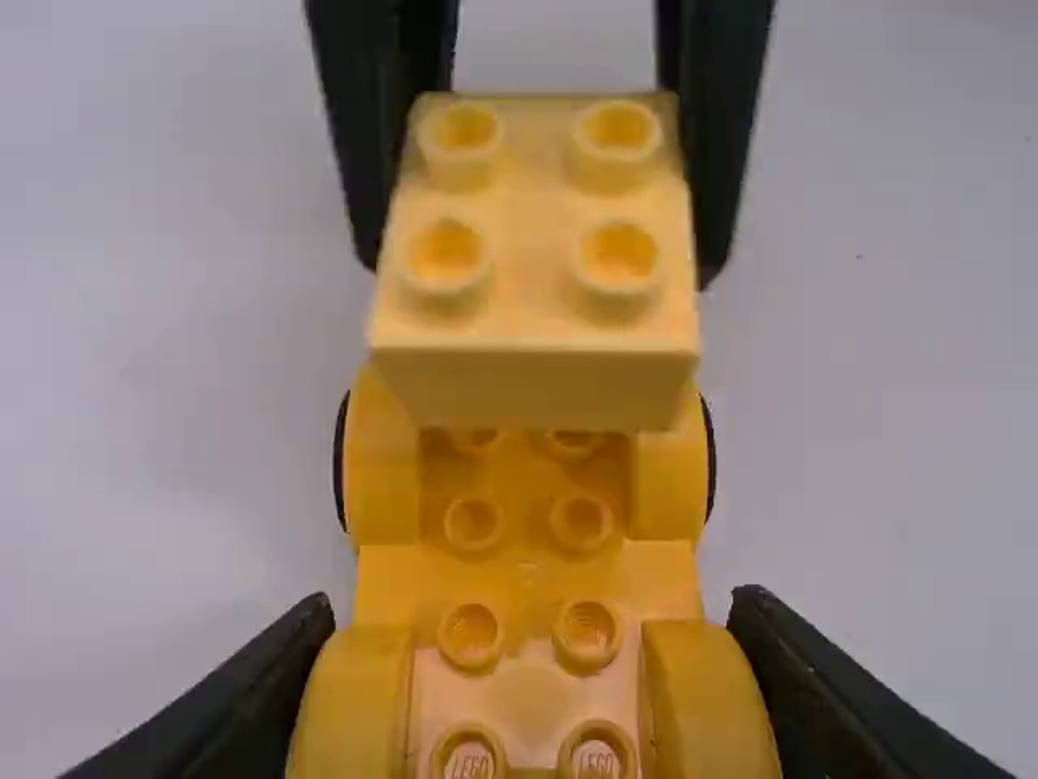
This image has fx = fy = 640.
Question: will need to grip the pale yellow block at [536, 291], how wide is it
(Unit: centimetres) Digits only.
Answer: 3.2

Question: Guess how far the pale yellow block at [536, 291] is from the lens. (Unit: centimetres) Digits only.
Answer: 6.5

